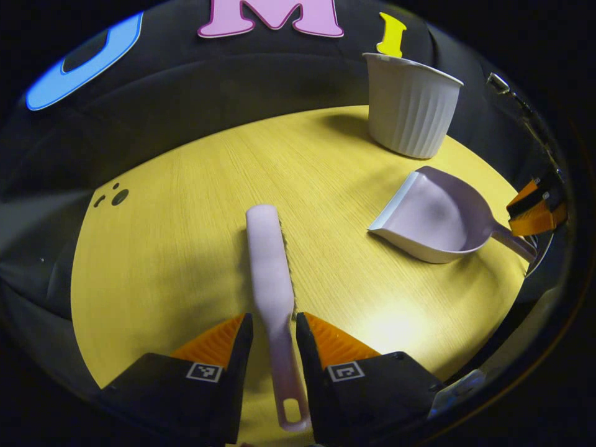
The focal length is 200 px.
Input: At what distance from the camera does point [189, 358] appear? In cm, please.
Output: Around 7.0 centimeters
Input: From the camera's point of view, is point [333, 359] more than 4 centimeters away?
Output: Yes
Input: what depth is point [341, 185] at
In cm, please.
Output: Around 27.3 centimeters
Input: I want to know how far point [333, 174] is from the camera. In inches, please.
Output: Around 11.3 inches
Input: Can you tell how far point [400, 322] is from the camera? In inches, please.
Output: Around 6.4 inches
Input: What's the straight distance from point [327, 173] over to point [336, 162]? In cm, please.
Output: Around 3.5 centimeters
